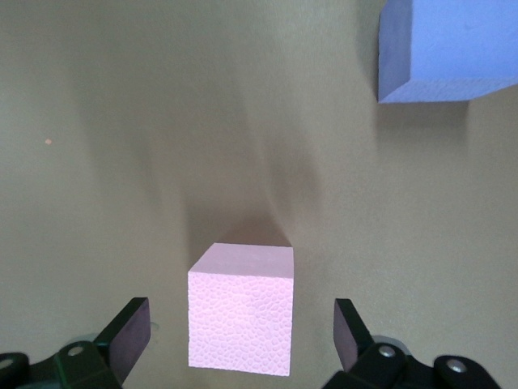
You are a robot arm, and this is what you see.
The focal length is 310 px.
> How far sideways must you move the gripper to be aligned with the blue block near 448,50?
right: 10.3 centimeters
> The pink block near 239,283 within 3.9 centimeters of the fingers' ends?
yes
